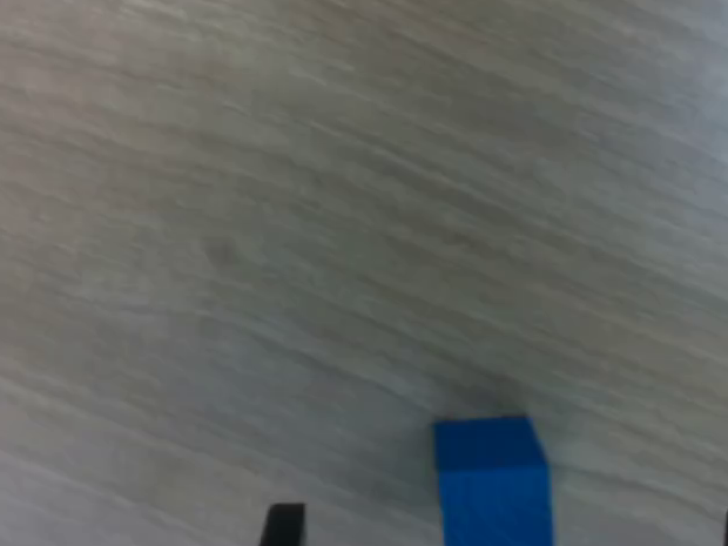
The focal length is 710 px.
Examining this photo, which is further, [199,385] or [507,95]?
[199,385]

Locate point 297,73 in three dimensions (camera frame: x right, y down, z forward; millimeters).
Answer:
(-15, -47, 168)

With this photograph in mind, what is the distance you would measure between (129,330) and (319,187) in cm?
6.2

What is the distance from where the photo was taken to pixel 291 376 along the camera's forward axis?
0.187 metres

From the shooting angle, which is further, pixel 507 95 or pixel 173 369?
pixel 173 369

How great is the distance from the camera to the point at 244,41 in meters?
0.167

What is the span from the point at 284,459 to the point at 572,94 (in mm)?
118

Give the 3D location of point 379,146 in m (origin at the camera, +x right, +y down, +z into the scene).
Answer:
(0.004, -0.030, 0.171)

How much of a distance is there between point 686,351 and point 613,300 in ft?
0.076

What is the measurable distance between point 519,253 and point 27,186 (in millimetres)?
121

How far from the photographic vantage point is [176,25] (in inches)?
6.54

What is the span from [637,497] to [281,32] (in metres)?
0.149

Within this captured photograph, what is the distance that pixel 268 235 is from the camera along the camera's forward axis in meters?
0.178

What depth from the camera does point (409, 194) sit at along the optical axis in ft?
0.571

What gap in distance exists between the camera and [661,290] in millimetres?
178

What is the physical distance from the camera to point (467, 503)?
0.537 ft

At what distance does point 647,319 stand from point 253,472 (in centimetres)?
11.0

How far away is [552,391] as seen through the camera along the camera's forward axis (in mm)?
186

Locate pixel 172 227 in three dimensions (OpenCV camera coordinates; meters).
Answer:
(-0.048, -0.011, 0.178)

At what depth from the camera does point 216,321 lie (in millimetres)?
184
